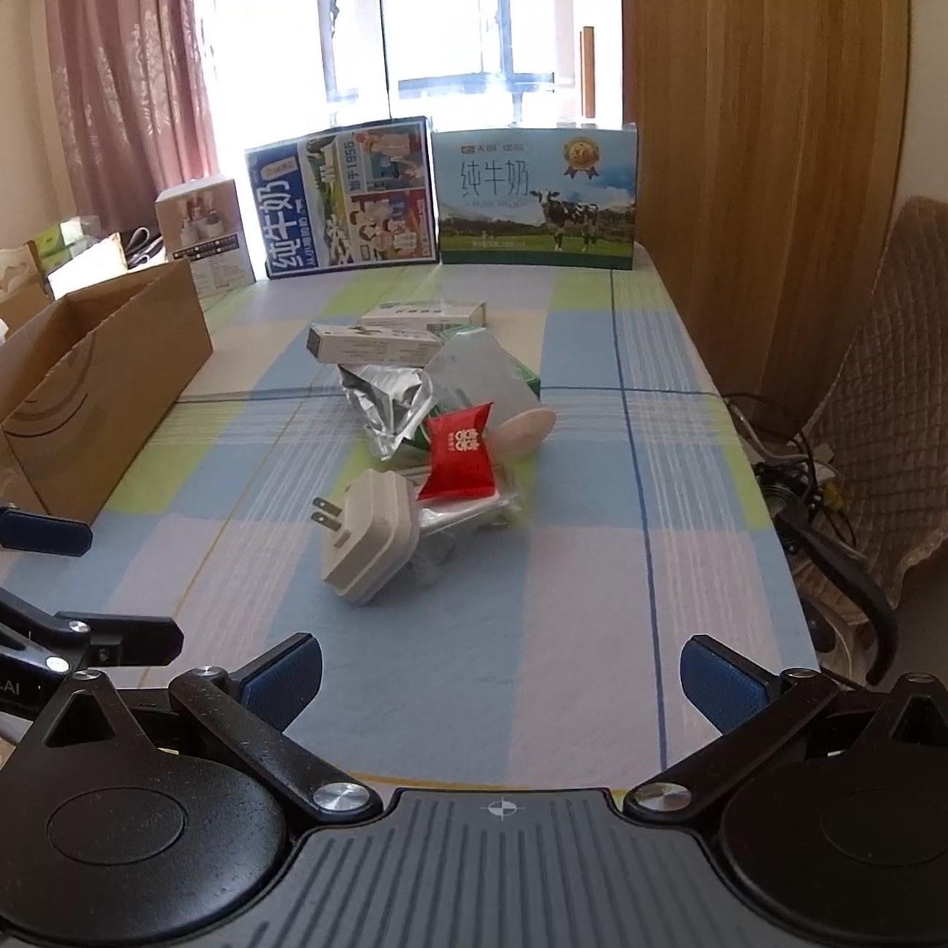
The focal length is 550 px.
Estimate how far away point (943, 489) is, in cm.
54.5
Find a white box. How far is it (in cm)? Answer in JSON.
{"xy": [415, 316], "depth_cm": 52.7}
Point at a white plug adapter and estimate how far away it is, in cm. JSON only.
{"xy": [370, 541], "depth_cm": 28.0}
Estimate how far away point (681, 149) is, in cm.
67.3
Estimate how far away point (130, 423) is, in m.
0.428
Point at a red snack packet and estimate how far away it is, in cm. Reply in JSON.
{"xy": [460, 461], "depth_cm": 31.9}
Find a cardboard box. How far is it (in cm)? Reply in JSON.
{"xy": [48, 425], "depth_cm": 31.4}
